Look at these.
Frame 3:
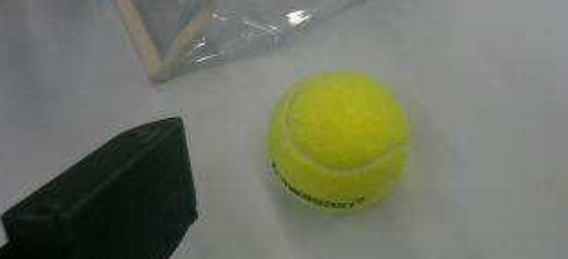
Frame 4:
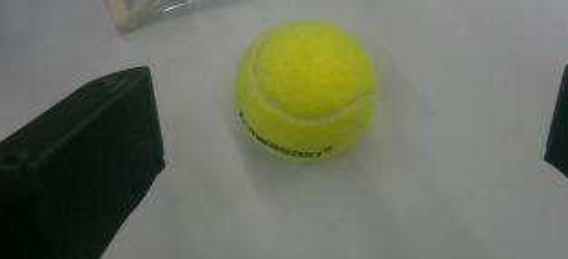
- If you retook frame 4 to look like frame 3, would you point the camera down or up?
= up
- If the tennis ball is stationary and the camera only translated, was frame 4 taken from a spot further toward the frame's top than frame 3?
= no
